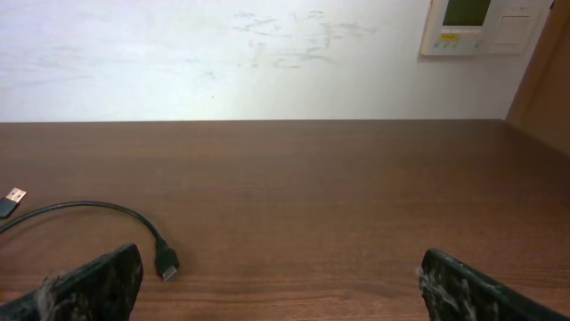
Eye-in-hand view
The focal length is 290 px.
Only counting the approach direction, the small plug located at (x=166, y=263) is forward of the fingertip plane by 144 mm.
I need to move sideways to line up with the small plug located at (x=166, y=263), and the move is 115 mm left.
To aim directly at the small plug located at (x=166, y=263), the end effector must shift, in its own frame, down.
